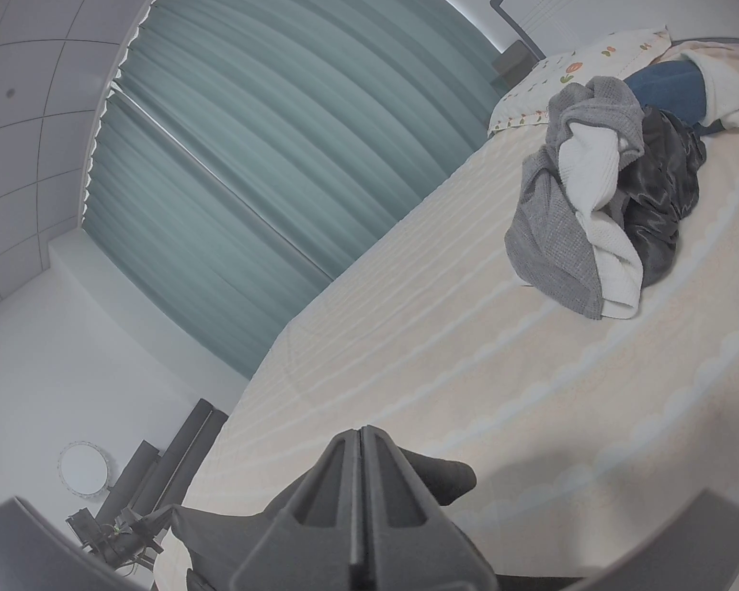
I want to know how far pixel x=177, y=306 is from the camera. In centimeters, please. Approx. 200.6 centimeters
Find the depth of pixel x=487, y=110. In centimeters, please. Approx. 110.9 centimeters
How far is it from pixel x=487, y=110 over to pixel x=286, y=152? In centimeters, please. Approx. 117.2 centimeters
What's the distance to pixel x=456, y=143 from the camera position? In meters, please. Approx. 1.221 meters
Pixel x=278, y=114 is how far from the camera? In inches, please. Approx. 47.4 inches
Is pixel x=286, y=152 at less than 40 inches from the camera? No
